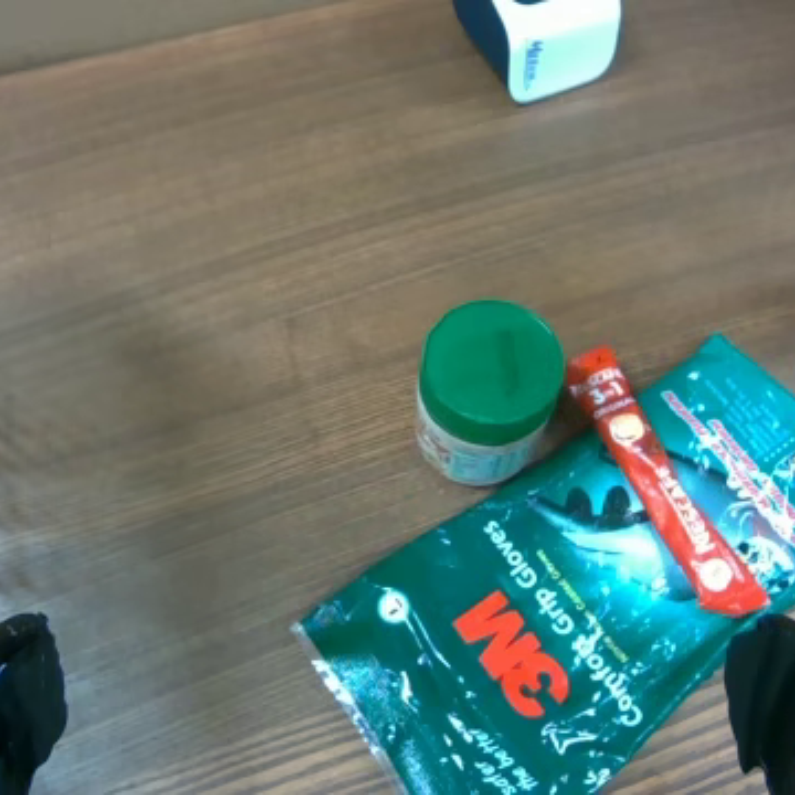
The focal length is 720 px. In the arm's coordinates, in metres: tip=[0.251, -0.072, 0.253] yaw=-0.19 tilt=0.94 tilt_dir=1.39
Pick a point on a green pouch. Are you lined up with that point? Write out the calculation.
Green pouch: pixel (515, 648)
Spot straight below the gripper: (407, 735)
Error right in the picture ~ 0.050 m
Error up in the picture ~ 0.038 m
Picture right, in the arm's axes = (cos(yaw), sin(yaw)) = (cos(-0.19), sin(-0.19)) = (0.982, -0.189)
Picture up, in the arm's axes = (-sin(yaw), cos(yaw)) = (0.189, 0.982)
Move = error right * picture right + error up * picture up = 0.050 * (0.982, -0.189) + 0.038 * (0.189, 0.982) = (0.056, 0.028) m
New position = tip + move = (0.251, -0.072) + (0.056, 0.028) = (0.307, -0.044) m
Distance to move = sqrt(0.056**2 + 0.028**2) = 0.063 m
Lined up (within 0.02 m)? 0.063 >= 0.02, so no
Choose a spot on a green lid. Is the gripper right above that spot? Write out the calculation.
Green lid: pixel (495, 365)
Spot straight below the gripper: (407, 735)
Error right in the picture ~ 0.038 m
Error up in the picture ~ 0.151 m
Picture right, in the arm's axes = (cos(yaw), sin(yaw)) = (cos(-0.19), sin(-0.19)) = (0.982, -0.189)
Picture up, in the arm's axes = (-sin(yaw), cos(yaw)) = (0.189, 0.982)
Move = error right * picture right + error up * picture up = 0.038 * (0.982, -0.189) + 0.151 * (0.189, 0.982) = (0.066, 0.141) m
New position = tip + move = (0.251, -0.072) + (0.066, 0.141) = (0.317, 0.069) m
Distance to move = sqrt(0.066**2 + 0.141**2) = 0.156 m
Lined up (within 0.02 m)? 0.156 >= 0.02, so no
